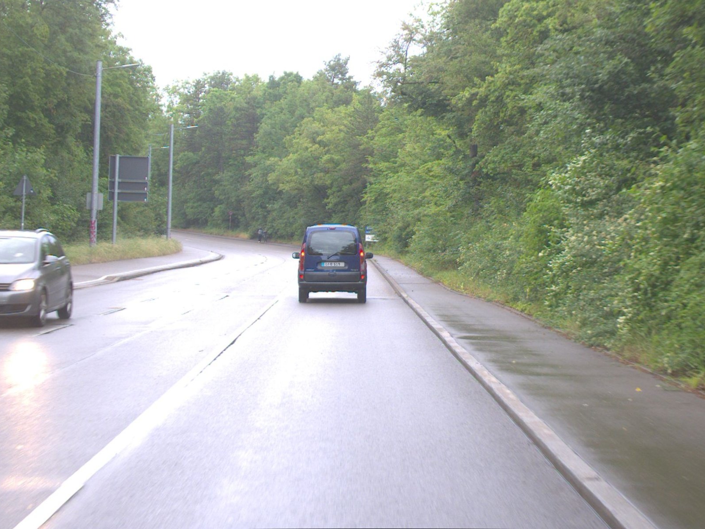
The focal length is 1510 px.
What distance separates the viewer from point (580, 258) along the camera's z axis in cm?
2420

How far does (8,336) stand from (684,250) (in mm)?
9800

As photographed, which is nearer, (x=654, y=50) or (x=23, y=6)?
(x=654, y=50)

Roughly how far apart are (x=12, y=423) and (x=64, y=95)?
5689cm

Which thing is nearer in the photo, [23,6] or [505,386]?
[505,386]

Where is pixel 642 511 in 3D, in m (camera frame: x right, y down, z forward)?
(1.51, 1.28, 7.87)

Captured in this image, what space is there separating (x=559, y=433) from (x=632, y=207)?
11.6 meters

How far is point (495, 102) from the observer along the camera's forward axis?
4413cm

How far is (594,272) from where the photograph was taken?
21.3 metres

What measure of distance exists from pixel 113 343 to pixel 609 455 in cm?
1156

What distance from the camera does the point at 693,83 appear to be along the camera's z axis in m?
20.8

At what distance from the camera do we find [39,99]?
215 ft

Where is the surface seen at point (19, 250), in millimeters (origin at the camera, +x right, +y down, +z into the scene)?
(-5921, -250, 26948)

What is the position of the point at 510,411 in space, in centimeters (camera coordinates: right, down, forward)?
(136, 126, 1303)

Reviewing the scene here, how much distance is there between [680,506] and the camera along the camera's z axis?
8.04m

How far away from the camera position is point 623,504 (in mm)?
8195

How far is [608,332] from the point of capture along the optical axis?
1878 centimetres

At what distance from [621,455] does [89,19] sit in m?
63.3

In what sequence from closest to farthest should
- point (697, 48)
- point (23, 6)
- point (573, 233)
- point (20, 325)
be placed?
point (697, 48)
point (20, 325)
point (573, 233)
point (23, 6)

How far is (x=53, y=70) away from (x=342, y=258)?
115 feet

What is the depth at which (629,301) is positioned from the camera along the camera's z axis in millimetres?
18793

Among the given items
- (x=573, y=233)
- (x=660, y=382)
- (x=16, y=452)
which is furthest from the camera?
(x=573, y=233)

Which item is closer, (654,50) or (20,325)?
(654,50)
